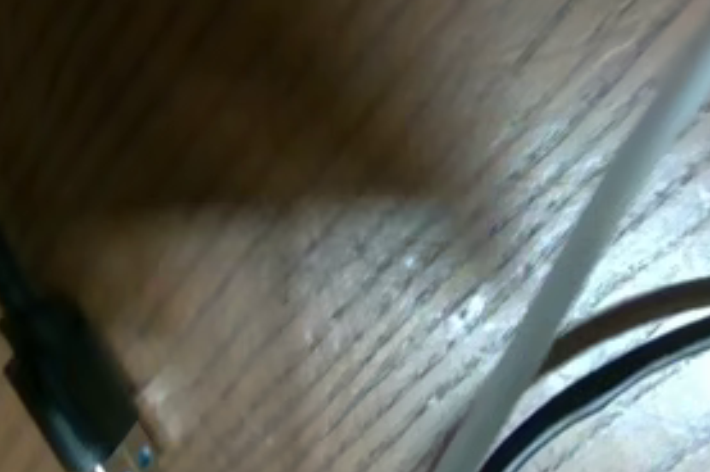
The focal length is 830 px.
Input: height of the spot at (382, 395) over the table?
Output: Roughly 0 mm
